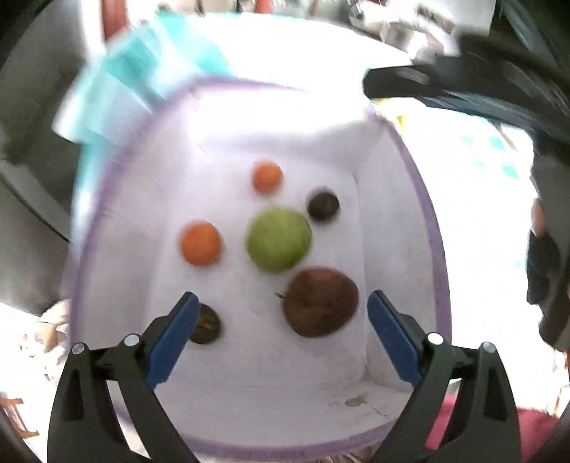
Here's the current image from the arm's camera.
Question: Hooking the white box at (399, 220) and towing it leftward across the picture would take it which way, toward the centre or away from the centre?
1) away from the centre
2) toward the centre
Answer: 2) toward the centre

Question: With col = int(2 * x / width), which index would the white box at (399, 220) get, column 0 or column 1?
1) column 0
2) column 1
Answer: 2) column 1

